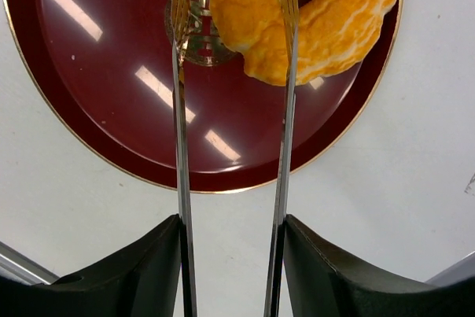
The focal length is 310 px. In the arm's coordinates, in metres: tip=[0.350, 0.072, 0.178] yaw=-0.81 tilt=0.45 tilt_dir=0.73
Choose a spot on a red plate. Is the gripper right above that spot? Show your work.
Red plate: at (93, 42)
Where the gripper would land: (230, 122)
Gap right in the picture ≈ -0.116 m
Gap up in the picture ≈ 0.071 m
Picture right, in the arm's axes = (cos(yaw), sin(yaw)) = (cos(-0.81), sin(-0.81)) = (0.689, -0.724)
Picture up, in the arm's axes = (-sin(yaw), cos(yaw)) = (0.724, 0.689)
Move = gap right × picture right + gap up × picture up = -0.116 × (0.689, -0.724) + 0.071 × (0.724, 0.689) = (-0.029, 0.133) m
Goal = tip + move = (0.350, 0.072) + (-0.029, 0.133) = (0.321, 0.205) m
Distance to move = √((-0.029)² + 0.133²) = 0.136 m
Lined up (within 0.02 m)? 0.136 ≥ 0.02, so no
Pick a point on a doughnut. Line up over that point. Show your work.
Doughnut: at (341, 22)
Where the gripper would land: (230, 122)
Gap right in the picture ≈ 0.079 m
Gap up in the picture ≈ 0.086 m
Picture right, in the arm's axes = (cos(yaw), sin(yaw)) = (cos(-0.81), sin(-0.81)) = (0.689, -0.724)
Picture up, in the arm's axes = (-sin(yaw), cos(yaw)) = (0.724, 0.689)
Move = gap right × picture right + gap up × picture up = 0.079 × (0.689, -0.724) + 0.086 × (0.724, 0.689) = (0.117, 0.002) m
Goal = tip + move = (0.350, 0.072) + (0.117, 0.002) = (0.467, 0.074) m
Distance to move = √(0.117² + 0.002²) = 0.117 m
Lined up before moving (within 0.02 m)? 0.117 ≥ 0.02, so no
